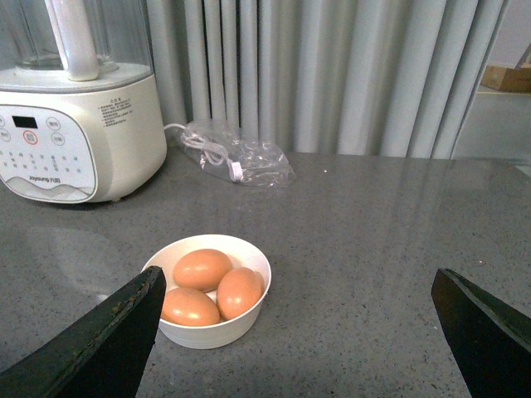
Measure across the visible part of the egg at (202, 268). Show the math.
True span ≈ 4.9 cm
Edge pixels: (177, 263), (225, 273)
Span in the image = sqrt((225 - 177)^2 + (273 - 263)^2) = 49 px
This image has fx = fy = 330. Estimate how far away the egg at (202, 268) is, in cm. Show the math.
Distance = focal length * true span / span in the image = 330 * 4.9 / 49 = 33.0 cm
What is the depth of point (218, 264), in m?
0.321
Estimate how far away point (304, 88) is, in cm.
64.2
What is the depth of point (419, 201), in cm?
52.4
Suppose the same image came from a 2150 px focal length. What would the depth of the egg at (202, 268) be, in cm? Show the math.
Distance = focal length * true span / span in the image = 2150 * 4.9 / 49 = 215.0 cm
